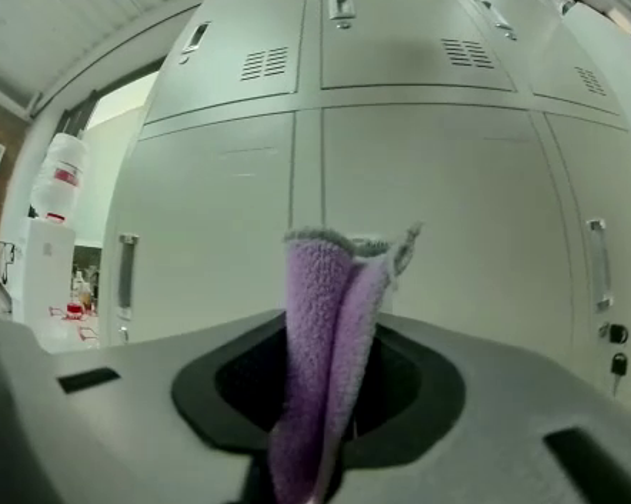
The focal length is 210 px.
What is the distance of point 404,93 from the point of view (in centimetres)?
18.9

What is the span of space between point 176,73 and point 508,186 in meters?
0.51

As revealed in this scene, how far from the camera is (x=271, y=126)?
212mm

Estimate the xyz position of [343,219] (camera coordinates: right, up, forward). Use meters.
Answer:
(0.025, 0.029, 0.193)

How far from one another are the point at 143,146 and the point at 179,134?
74 mm

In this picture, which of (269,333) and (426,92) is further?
(426,92)

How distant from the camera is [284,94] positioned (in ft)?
0.70

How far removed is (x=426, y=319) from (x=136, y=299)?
317 mm

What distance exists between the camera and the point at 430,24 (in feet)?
0.61

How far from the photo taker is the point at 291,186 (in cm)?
20.4

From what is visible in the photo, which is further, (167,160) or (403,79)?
(167,160)

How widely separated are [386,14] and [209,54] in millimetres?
303

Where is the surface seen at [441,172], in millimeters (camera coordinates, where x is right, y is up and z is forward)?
(123, 73, 179)

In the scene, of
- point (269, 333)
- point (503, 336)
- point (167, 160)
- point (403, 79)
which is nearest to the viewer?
point (269, 333)

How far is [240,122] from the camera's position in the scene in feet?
0.72

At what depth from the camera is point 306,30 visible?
0.22 metres

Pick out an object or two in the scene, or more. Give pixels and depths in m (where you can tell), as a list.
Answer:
- handles (597, 264)
- cloth (324, 330): 0.081 m
- locker doors (461, 199): 0.175 m

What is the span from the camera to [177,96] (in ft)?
0.80
